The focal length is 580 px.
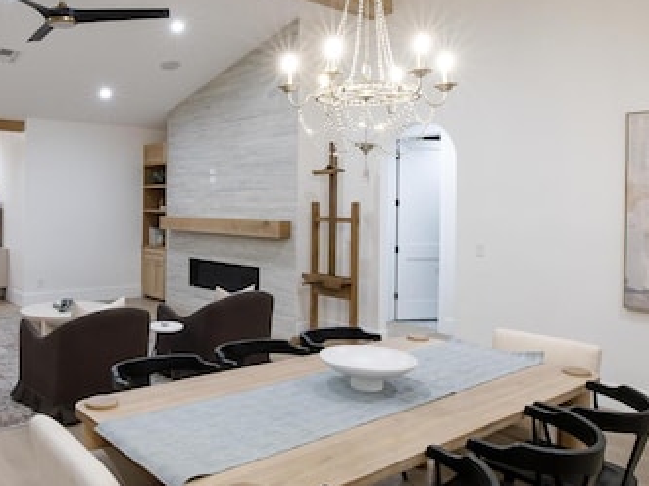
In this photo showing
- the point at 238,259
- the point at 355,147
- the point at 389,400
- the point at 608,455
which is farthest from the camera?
the point at 238,259

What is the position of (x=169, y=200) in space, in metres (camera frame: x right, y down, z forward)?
(-2.28, -0.62, 8.22)

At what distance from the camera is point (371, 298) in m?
5.95

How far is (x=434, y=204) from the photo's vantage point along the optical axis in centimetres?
749

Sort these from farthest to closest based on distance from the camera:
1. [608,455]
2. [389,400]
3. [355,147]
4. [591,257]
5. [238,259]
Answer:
[238,259]
[355,147]
[591,257]
[608,455]
[389,400]

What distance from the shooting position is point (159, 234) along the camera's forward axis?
8978mm

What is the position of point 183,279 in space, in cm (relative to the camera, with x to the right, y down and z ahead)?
(-201, 51, 804)

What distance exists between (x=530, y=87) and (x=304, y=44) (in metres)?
2.40

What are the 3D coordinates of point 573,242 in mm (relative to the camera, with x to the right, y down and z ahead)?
(1805, -28, 4837)

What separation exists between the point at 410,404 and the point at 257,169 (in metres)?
4.91

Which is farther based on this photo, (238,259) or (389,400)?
(238,259)

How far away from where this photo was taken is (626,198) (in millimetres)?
4610

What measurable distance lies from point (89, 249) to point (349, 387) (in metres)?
6.95

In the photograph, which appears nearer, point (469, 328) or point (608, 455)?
point (608, 455)

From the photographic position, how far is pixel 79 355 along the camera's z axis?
11.9 feet

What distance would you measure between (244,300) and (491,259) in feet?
6.83

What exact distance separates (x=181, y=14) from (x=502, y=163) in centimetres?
337

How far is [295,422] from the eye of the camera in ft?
6.56

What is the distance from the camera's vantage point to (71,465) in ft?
4.87

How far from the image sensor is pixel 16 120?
24.4 feet

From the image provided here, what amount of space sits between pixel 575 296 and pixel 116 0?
4649 millimetres

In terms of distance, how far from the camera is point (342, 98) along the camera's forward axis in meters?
3.13

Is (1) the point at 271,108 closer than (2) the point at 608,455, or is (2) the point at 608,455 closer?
(2) the point at 608,455
